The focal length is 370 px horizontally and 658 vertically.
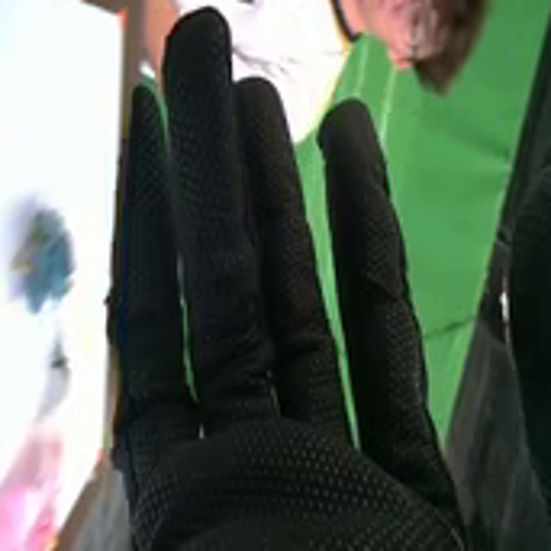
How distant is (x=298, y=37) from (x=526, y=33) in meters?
0.878

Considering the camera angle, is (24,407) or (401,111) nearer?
(24,407)

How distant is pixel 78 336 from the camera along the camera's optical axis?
34.5 centimetres

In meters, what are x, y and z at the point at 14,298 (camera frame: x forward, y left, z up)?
(0.261, 0.184, -0.009)

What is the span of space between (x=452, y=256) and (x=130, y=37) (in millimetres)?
1160

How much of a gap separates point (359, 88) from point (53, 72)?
3.312ft

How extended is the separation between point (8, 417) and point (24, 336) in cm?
3.4

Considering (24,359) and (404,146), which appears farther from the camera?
(404,146)

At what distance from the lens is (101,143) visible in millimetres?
343

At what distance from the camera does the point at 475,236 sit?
1.234 meters

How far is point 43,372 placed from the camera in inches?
11.88

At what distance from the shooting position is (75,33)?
28.5 cm

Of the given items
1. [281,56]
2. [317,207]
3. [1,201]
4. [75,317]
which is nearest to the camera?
[1,201]

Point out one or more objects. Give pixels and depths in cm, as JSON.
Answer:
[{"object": "grey-blue flower", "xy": [43, 262], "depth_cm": 28.5}, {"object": "pink flower", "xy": [27, 510], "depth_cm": 30.4}]

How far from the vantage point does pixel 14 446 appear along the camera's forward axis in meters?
0.280

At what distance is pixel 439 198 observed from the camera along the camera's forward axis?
3.969 ft

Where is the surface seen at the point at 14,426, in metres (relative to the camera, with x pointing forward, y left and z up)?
(0.277, 0.195, -0.064)

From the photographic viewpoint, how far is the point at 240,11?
73.2 cm
